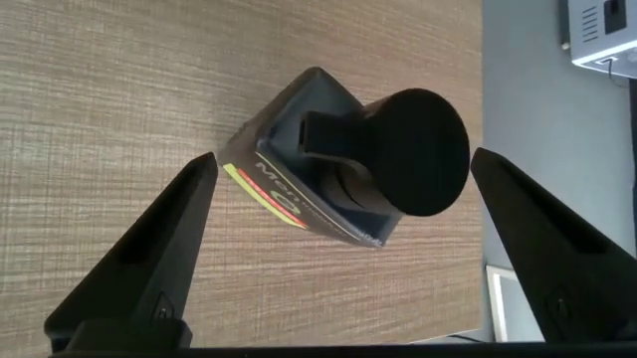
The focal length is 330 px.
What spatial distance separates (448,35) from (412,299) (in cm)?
22.1

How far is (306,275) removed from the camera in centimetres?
21.5

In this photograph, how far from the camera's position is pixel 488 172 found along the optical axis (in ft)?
0.368

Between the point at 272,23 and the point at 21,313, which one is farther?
the point at 272,23

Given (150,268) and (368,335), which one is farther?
(368,335)

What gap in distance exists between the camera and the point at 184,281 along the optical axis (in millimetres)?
90

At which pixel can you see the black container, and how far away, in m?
(318, 170), 0.107 m

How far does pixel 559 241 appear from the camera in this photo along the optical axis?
0.079m

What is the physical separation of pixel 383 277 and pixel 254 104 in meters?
0.155

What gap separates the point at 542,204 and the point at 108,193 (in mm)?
188

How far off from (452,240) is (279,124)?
22.1 cm

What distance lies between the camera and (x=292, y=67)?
211 millimetres

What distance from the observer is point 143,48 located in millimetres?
174

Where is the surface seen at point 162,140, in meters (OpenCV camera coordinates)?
(-0.087, -0.020, 0.179)

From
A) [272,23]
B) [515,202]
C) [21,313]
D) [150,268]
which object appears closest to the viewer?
[150,268]

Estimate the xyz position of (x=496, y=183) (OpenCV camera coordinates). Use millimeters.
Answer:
(59, 2, 107)

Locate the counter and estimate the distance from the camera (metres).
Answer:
[109,81], 0.168 metres

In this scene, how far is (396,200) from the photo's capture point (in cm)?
7.9

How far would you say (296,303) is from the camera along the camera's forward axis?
21.1cm
